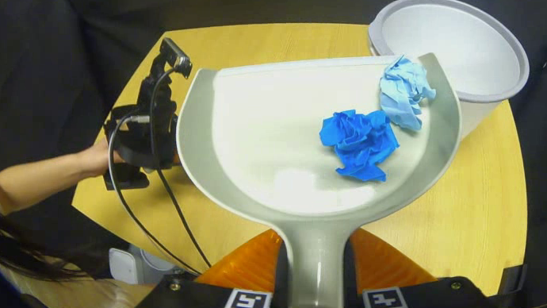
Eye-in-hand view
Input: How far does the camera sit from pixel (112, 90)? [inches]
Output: 34 in.
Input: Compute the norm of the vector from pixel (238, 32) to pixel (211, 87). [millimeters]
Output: 615 mm.
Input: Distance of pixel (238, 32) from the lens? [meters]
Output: 0.70 m.
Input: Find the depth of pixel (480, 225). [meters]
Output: 0.34 m.
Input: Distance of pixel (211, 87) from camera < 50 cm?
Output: Yep.
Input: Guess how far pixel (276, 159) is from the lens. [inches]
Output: 7 in.
